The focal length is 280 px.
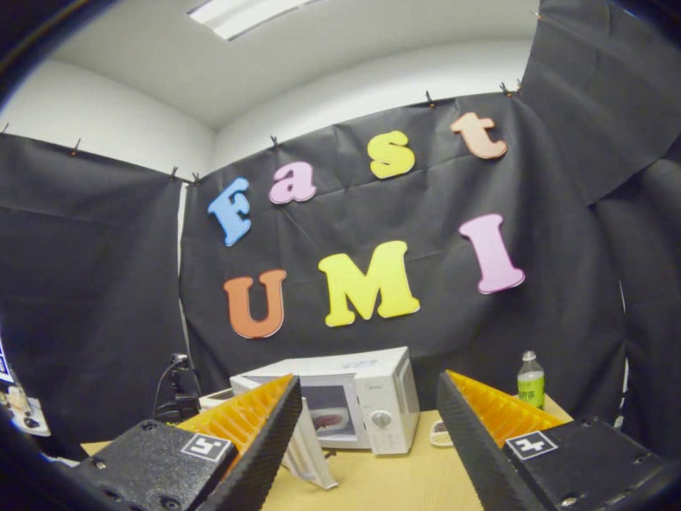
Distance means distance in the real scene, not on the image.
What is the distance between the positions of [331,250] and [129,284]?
3.382 ft

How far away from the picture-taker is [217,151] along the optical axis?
7.235 ft

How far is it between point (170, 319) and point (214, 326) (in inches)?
10.46

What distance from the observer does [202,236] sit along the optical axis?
53.52 inches

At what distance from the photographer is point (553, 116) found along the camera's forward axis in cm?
69.2

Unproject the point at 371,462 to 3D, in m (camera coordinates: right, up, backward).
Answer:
(0.060, -0.531, -0.456)

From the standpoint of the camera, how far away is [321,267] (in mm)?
1113

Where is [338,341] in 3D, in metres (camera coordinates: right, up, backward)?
(-0.010, -0.374, -1.015)

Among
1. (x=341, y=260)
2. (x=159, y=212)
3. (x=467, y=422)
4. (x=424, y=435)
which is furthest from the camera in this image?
(x=159, y=212)

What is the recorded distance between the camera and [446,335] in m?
0.841

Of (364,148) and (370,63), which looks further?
(370,63)

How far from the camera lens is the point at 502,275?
0.814 m

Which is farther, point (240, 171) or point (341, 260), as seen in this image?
point (240, 171)

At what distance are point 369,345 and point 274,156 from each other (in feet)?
3.718

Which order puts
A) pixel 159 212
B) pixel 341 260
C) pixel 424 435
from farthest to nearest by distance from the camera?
1. pixel 159 212
2. pixel 341 260
3. pixel 424 435

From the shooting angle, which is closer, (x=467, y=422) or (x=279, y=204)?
(x=467, y=422)

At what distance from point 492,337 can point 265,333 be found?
90.3cm

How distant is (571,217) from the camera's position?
0.710m

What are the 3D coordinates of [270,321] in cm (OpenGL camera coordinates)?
(-30.3, -31.7, -112.8)

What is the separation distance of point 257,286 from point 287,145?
0.822 meters

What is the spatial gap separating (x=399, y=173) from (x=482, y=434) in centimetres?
112.3

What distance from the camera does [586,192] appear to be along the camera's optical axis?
0.653m

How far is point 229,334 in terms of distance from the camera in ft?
3.834
